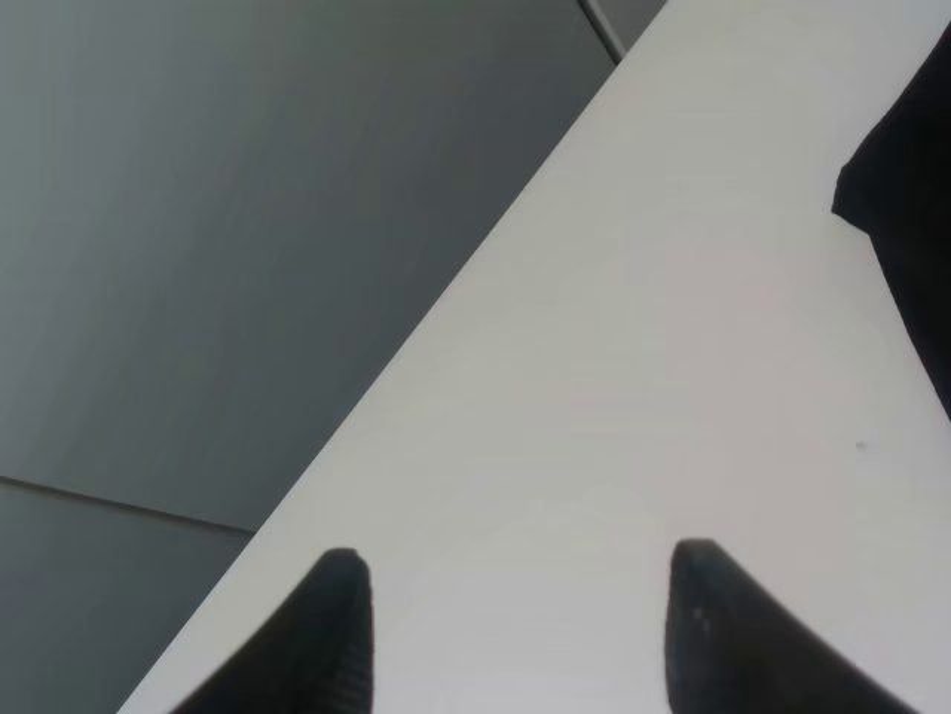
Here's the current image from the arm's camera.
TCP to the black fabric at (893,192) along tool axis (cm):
19.7
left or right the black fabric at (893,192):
right
